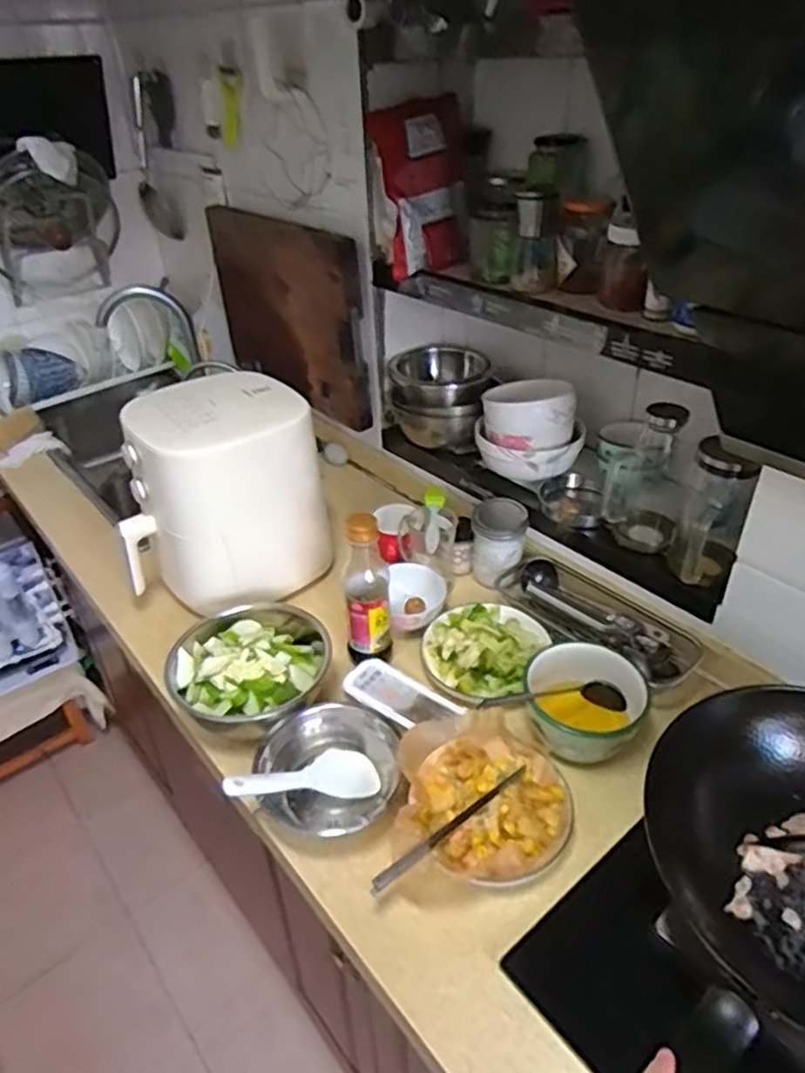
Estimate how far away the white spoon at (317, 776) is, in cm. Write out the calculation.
Edges: (222, 782), (381, 781)
Actual span across the view ~ 18.0 cm
Span in pixels = sqrt((381 - 222)**2 + (782 - 781)**2) = 159 px
Focal length ~ 700 px
Distance from the camera = focal length * actual span / span in pixels = 700 * 18.0 / 159 = 79.2 cm
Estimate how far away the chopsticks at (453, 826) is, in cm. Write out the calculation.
Edges: (371, 891), (523, 766)
Actual span across the view ~ 21.3 cm
Span in pixels = sqrt((523 - 371)**2 + (891 - 766)**2) = 197 px
Distance from the camera = focal length * actual span / span in pixels = 700 * 21.3 / 197 = 75.7 cm
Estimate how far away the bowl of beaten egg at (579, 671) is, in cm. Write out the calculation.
Edges: (527, 704), (650, 703)
Actual span across the view ~ 15.0 cm
Span in pixels = sqrt((650 - 527)**2 + (704 - 703)**2) = 123 px
Distance from the camera = focal length * actual span / span in pixels = 700 * 15.0 / 123 = 85.4 cm
